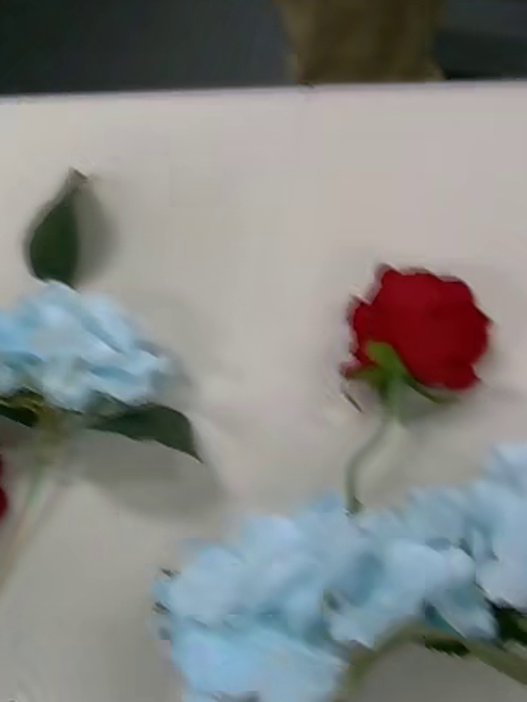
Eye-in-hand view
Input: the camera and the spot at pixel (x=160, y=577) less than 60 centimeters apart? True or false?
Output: True
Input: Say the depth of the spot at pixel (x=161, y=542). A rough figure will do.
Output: About 41 centimeters
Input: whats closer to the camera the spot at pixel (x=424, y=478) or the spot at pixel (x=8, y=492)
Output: The spot at pixel (x=424, y=478)
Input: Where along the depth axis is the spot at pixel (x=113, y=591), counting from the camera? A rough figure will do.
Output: About 40 centimeters
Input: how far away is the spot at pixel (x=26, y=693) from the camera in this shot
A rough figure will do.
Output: About 39 centimeters
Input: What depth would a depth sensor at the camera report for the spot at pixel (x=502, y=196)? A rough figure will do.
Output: About 43 centimeters
